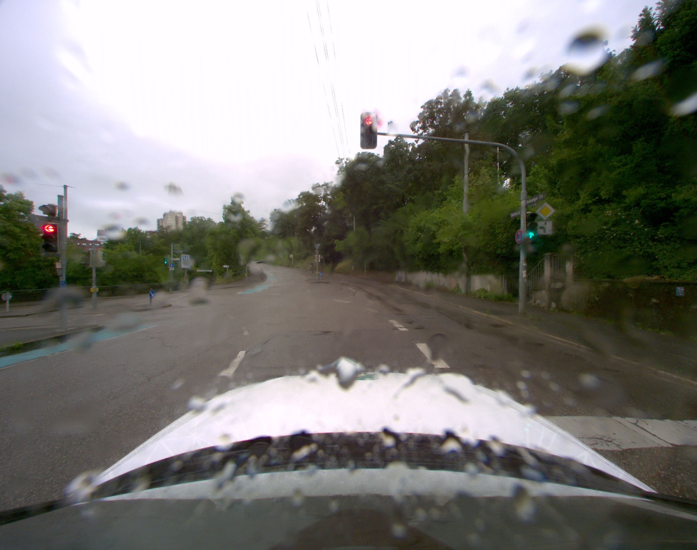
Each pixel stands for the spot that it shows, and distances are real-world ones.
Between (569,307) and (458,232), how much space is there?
7.58 m

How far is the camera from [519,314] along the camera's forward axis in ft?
27.0

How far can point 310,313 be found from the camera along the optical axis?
10070mm

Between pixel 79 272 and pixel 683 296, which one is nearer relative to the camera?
pixel 683 296

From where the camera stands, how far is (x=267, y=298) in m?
15.4

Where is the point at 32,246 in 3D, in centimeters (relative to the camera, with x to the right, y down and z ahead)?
(-2622, -217, 2135)

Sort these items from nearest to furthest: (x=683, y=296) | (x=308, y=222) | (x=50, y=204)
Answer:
(x=683, y=296) → (x=50, y=204) → (x=308, y=222)

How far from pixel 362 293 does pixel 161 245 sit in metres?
79.0

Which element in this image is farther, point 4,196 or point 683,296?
point 4,196

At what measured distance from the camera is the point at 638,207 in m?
6.82

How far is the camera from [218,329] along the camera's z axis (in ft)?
24.6

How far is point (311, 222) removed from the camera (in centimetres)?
5328

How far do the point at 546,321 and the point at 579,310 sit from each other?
5.91 feet

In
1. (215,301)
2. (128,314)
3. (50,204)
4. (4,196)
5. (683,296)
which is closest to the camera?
(683,296)

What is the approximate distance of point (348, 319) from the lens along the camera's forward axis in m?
8.52

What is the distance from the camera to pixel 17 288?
23466mm

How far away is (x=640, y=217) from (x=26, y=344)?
52.2ft

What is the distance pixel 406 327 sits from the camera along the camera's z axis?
24.3 ft

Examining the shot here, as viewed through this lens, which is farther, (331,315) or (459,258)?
(459,258)

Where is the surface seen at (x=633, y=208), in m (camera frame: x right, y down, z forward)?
(7.52, -1.71, 6.99)

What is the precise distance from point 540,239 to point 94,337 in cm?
1597

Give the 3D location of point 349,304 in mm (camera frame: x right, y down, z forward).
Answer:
(-154, 1400, 12094)

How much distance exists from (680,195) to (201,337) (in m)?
11.4
